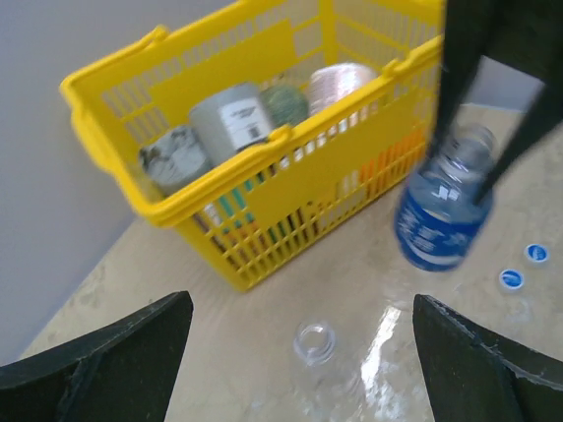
Query: how far ahead along the gripper direction is the labelled bottle at (440, 220)
[centimetres] Answer in JSON.
Result: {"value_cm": 9.3}
Query: How far from the tips of my gripper is the label at (243, 118), in centimetres? Answer in JSON.
Result: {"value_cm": 42.1}
Query: how far is the blue bottle cap at (510, 279) away from the gripper tips
[centimetres] Answer in JSON.
Result: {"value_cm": 43.4}
Query: How far does the labelled bottle at (440, 220) sit to either side of the jaws, in centimetres? Answer in JSON. Use signs: + is right.
Result: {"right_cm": 8.6}
